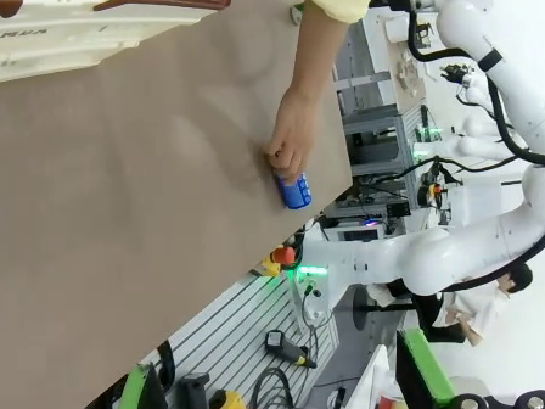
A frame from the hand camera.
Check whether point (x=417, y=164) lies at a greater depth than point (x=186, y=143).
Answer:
Yes.
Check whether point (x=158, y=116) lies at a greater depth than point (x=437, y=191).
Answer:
No.
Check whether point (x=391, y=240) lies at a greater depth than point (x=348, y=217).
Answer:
No.
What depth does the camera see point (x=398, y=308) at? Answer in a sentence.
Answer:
The depth is 356 cm.
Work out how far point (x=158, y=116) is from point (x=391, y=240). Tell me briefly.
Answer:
Straight line: 68 cm.
